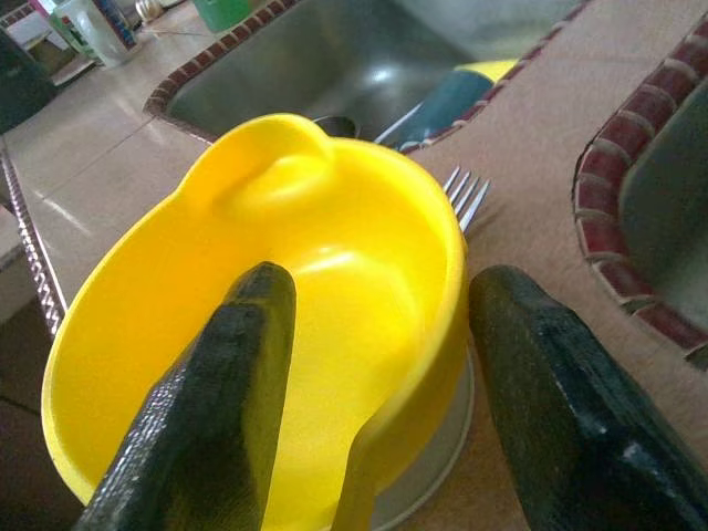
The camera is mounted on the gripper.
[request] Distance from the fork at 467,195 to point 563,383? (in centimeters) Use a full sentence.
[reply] A string stretched from point 563,383 to the fork at 467,195 would measure 14.2 cm.
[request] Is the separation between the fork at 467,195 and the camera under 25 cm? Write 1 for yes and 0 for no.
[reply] 1
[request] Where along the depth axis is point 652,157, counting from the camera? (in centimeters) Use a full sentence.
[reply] The distance from the camera to point 652,157 is 18.9 cm.
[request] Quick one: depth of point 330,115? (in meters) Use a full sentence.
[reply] The camera sees point 330,115 at a depth of 0.618 m.
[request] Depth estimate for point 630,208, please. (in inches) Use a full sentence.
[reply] The camera is separated from point 630,208 by 7.3 in.
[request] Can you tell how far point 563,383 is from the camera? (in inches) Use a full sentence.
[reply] Point 563,383 has a depth from the camera of 2.4 in.
